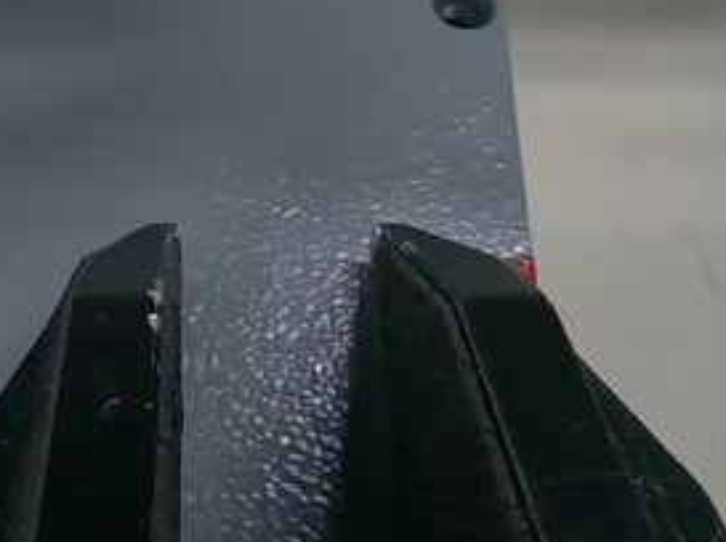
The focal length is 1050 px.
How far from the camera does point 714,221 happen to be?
0.192 metres

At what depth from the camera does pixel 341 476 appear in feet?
0.313

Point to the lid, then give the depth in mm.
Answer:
[248,312], 99 mm

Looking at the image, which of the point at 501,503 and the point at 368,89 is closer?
the point at 501,503

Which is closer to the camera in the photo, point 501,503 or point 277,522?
point 501,503

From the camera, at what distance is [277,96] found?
11.4 cm

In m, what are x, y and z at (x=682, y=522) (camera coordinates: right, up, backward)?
(0.019, -0.015, -0.069)

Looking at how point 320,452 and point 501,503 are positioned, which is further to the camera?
point 320,452

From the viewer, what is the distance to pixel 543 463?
69 mm

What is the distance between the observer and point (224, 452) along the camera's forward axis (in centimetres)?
9.4

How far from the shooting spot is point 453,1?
0.126 meters

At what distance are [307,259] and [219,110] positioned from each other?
21 mm

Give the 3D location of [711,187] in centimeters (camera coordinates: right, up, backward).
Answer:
(6.0, 1.5, -19.5)

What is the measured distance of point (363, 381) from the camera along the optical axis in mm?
97

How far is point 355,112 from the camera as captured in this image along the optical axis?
114 millimetres

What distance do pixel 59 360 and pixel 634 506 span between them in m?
0.038

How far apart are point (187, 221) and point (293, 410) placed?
0.070ft

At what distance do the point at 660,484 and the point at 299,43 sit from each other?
2.62 inches
